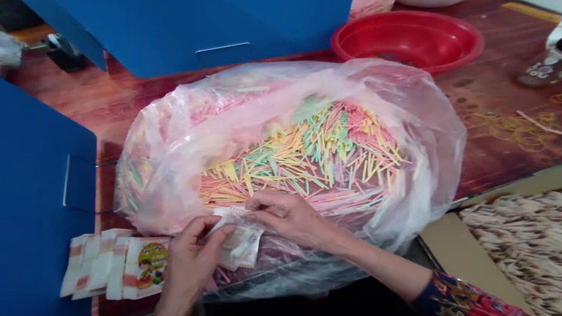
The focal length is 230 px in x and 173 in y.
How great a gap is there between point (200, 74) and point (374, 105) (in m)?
0.51

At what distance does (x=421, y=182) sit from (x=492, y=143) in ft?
0.69

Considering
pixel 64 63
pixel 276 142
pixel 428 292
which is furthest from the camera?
pixel 64 63

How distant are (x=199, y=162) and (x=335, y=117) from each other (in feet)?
0.96

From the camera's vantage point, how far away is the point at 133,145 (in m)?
0.41

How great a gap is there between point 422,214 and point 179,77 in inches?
29.61

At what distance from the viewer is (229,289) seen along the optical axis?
0.33 m

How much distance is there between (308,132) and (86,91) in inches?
28.26

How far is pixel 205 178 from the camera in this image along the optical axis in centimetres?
41.8

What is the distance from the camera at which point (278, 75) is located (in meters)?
0.48

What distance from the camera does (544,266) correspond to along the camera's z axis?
463mm

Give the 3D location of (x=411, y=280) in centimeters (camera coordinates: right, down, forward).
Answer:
(14.3, 18.1, 25.5)

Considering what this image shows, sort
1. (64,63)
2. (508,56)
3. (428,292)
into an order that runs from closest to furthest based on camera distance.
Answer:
1. (428,292)
2. (508,56)
3. (64,63)

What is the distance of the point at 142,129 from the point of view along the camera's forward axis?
0.42 meters

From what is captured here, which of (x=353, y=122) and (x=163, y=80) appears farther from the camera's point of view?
(x=163, y=80)

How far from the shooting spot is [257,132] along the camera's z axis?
0.43m

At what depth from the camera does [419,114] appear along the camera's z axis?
0.42m

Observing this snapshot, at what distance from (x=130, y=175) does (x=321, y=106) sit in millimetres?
393

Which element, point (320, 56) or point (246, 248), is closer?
point (246, 248)

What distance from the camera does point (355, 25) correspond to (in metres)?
0.58

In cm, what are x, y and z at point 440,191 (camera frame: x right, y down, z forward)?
(26.8, 7.6, 39.9)

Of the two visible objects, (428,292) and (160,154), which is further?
(160,154)

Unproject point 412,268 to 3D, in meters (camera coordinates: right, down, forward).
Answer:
(0.149, 0.167, 0.263)
